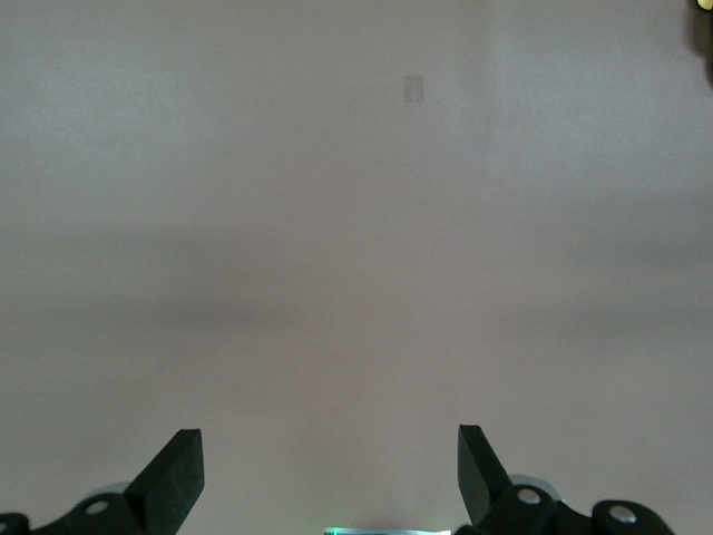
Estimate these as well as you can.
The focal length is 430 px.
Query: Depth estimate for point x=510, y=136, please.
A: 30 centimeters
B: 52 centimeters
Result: B
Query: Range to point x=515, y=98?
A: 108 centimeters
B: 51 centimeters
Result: B
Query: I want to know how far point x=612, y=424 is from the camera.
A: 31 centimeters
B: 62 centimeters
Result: B
